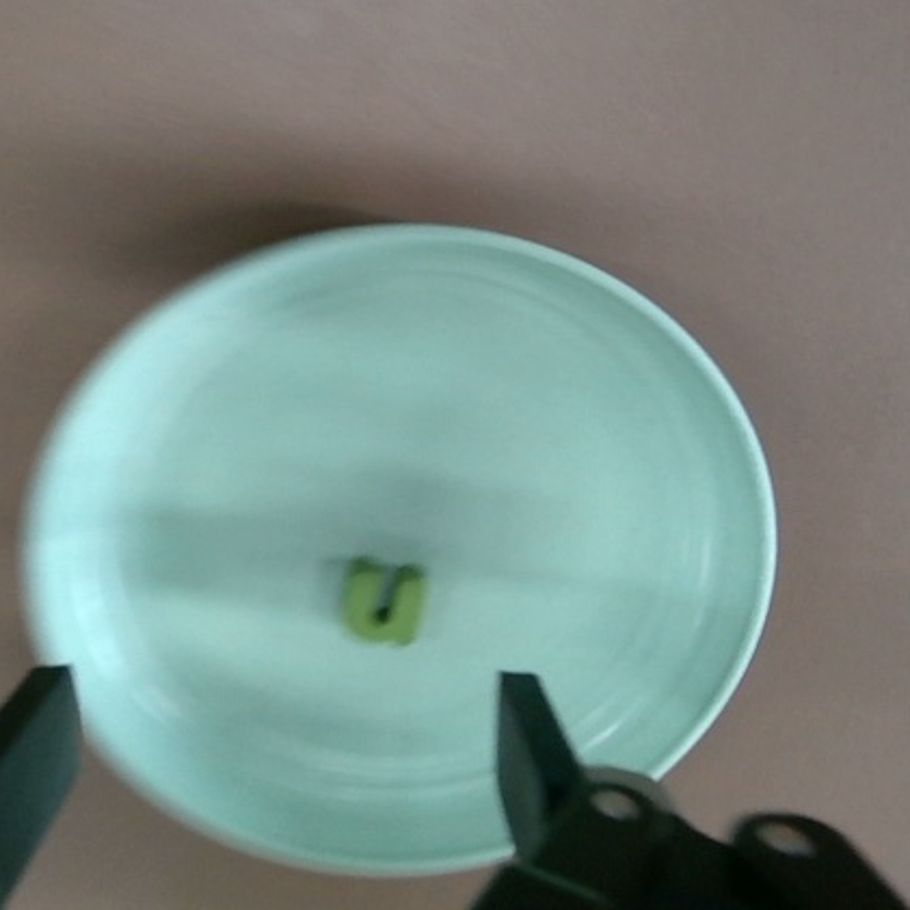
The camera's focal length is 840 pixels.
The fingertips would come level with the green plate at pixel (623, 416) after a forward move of 69 millimeters.
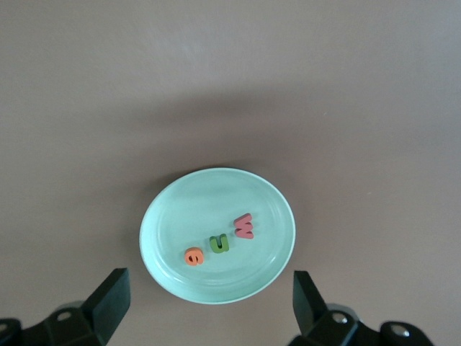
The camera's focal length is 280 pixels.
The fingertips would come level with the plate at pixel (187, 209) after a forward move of 197 millimeters.
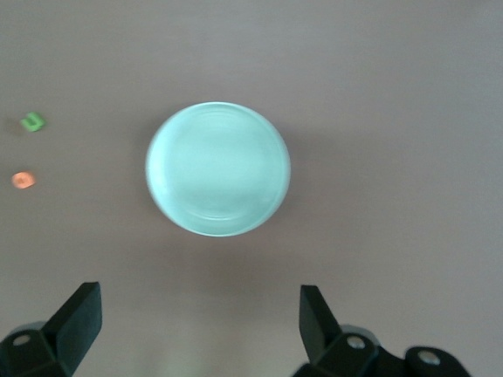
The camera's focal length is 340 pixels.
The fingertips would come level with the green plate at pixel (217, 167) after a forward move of 341 millimeters.
